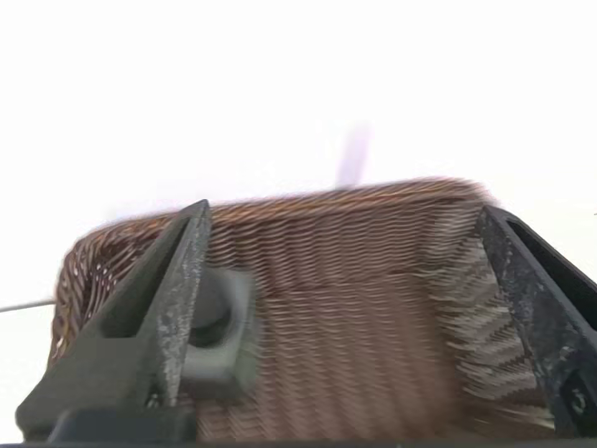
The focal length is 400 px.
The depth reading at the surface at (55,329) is 23.1 centimeters.
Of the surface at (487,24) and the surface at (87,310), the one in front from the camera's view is the surface at (487,24).
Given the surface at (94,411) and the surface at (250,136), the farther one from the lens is the surface at (250,136).
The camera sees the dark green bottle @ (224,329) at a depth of 22.4 centimeters.
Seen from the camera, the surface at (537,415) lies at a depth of 24.3 centimeters.
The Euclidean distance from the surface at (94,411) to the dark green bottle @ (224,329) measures 16.8 centimeters.
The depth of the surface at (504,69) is 22.8 centimeters.
